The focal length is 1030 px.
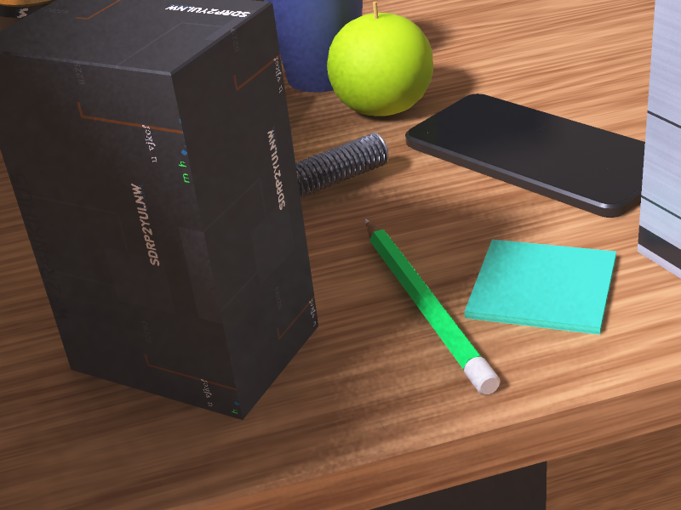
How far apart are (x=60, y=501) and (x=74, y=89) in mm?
161

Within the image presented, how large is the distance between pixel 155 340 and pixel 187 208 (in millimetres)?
78

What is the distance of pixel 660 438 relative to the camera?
164.4 centimetres

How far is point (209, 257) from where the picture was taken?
0.386m

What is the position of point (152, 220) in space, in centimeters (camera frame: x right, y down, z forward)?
(-7.1, -1.3, 38.9)

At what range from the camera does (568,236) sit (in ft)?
1.711

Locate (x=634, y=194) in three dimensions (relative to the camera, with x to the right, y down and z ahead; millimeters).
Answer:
(153, -32, 534)

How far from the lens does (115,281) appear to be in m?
0.420

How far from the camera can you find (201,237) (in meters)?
0.381

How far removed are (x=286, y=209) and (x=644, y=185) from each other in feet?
0.566

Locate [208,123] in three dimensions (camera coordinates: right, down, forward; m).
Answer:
(-0.047, -0.047, 0.369)

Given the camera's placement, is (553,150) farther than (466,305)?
Yes

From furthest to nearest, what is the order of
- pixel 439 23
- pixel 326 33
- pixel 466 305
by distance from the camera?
pixel 439 23 → pixel 326 33 → pixel 466 305

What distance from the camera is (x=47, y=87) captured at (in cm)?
37.6

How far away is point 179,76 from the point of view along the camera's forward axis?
13.72 inches

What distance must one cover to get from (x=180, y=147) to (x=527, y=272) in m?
0.201

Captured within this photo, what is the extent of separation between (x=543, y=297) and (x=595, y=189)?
94 mm

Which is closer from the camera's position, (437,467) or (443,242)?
(437,467)

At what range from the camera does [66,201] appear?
40.6cm

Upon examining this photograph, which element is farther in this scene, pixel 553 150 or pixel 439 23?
pixel 439 23

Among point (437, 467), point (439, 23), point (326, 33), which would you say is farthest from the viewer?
point (439, 23)

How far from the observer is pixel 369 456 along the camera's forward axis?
0.408 meters

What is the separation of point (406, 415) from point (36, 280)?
0.224 metres
